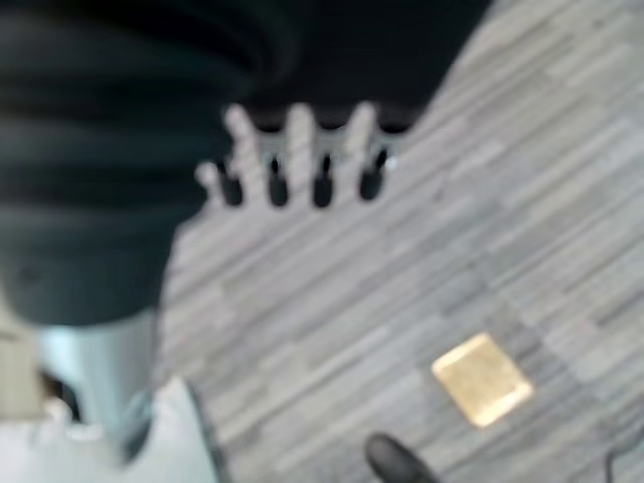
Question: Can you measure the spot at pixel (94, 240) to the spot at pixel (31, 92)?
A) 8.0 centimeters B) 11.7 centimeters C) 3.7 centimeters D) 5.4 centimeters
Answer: C

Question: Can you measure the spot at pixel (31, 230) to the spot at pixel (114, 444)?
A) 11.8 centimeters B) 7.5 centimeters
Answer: A

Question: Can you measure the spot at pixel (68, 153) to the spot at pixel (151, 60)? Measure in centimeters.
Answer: 2.9 centimeters.

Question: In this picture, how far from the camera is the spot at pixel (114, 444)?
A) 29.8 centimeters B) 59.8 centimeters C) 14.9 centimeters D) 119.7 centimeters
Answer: C

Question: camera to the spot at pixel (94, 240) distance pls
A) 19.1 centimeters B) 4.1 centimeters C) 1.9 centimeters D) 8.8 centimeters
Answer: D

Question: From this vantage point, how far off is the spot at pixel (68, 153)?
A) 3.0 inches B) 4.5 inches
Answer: A

